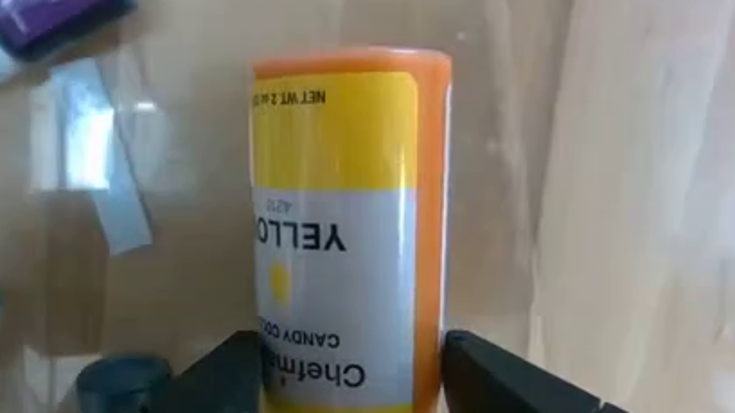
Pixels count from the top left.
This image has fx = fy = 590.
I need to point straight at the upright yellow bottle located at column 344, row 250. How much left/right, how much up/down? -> 5mm to the left, then 26mm up.
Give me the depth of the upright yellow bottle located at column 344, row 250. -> ~90mm.
